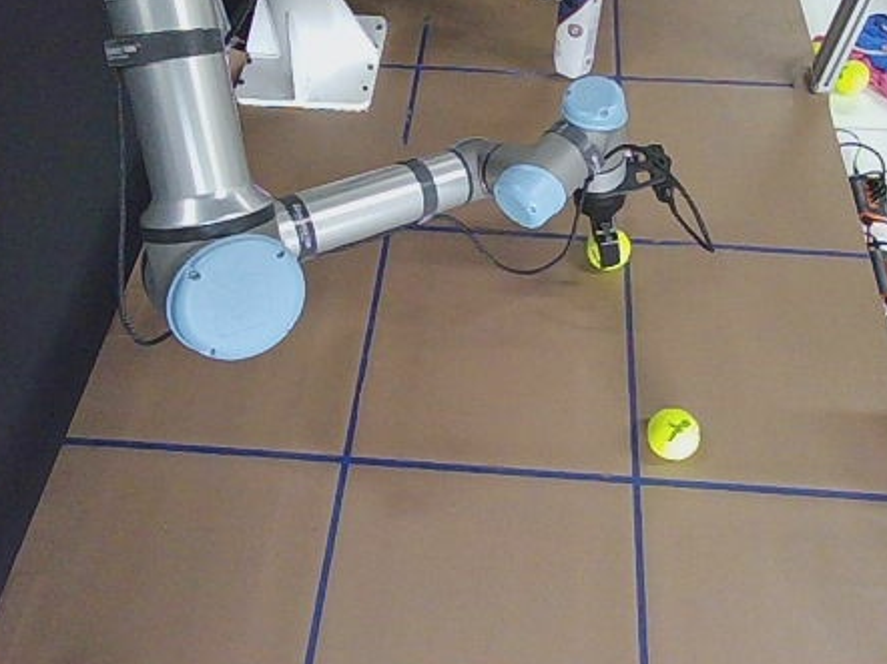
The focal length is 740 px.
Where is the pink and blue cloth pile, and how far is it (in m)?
(883, 43), 1.643 m
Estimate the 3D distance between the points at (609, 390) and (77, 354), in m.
0.86
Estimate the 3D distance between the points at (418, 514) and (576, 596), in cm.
22.6
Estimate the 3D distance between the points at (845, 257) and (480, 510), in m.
0.72
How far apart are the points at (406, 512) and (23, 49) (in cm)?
80.5
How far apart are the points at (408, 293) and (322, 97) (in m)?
0.47
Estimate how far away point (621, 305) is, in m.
1.17
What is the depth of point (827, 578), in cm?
93.3
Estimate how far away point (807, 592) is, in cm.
92.2
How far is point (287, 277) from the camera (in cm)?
66.1
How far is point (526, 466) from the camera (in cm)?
101.5
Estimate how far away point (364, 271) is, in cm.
119.8
